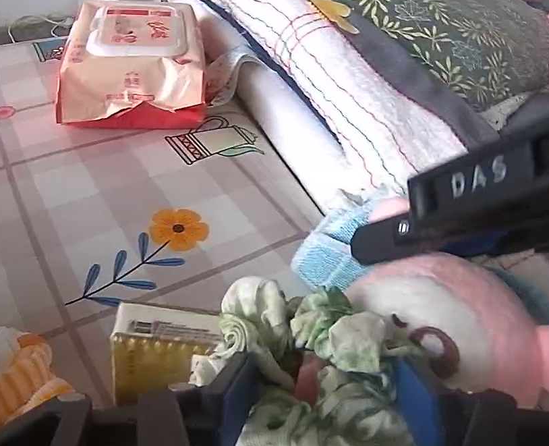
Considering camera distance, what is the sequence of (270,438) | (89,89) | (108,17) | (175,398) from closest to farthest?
(175,398) < (270,438) < (89,89) < (108,17)

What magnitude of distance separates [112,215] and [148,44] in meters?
0.15

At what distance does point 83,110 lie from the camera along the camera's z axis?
0.35 m

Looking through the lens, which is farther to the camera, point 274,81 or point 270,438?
point 274,81

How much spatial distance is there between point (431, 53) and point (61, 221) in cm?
36.2

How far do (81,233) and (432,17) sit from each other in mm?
407

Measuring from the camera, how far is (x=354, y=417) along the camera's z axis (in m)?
0.13

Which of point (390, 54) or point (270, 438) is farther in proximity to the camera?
point (390, 54)

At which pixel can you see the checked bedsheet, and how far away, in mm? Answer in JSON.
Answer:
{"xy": [4, 187], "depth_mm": 313}

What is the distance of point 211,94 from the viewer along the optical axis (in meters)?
0.42

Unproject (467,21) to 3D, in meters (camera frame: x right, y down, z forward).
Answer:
(0.205, -0.224, 0.497)

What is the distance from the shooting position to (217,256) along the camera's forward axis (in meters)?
0.30

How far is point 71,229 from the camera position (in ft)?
0.98

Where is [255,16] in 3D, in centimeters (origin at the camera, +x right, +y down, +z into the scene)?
(-2.0, -18.8, 43.8)

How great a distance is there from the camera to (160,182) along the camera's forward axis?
0.35 m

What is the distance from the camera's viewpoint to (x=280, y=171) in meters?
0.38

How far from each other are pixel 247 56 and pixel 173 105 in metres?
0.10

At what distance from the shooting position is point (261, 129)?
1.397ft
